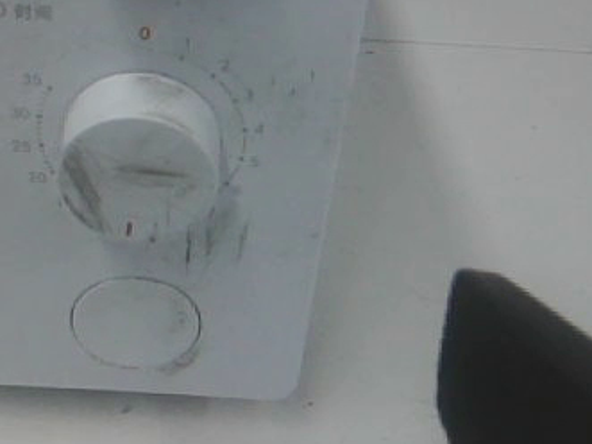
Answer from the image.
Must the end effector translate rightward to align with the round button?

No

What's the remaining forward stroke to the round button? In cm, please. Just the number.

10.7

